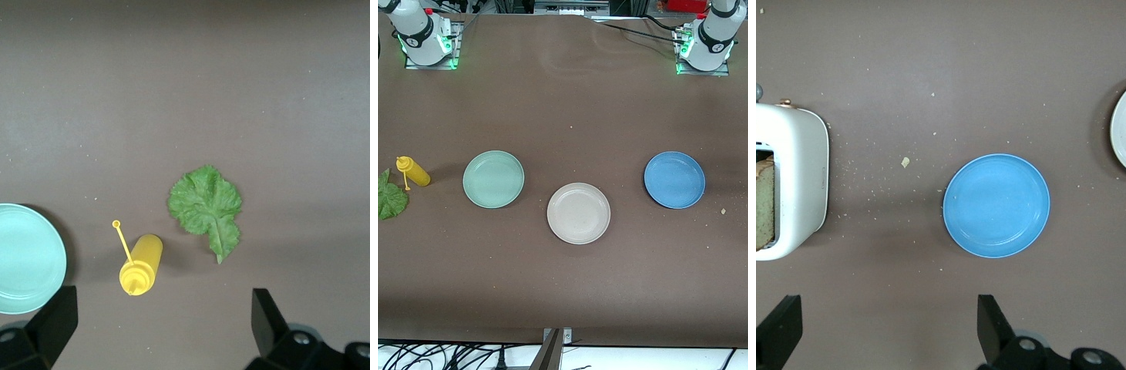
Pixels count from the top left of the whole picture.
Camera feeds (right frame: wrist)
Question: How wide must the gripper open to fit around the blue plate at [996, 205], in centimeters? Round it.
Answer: Roughly 20 centimeters.

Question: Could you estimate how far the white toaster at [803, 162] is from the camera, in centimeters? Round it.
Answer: Roughly 42 centimeters.

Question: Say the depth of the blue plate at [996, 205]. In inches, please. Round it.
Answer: Roughly 22 inches.

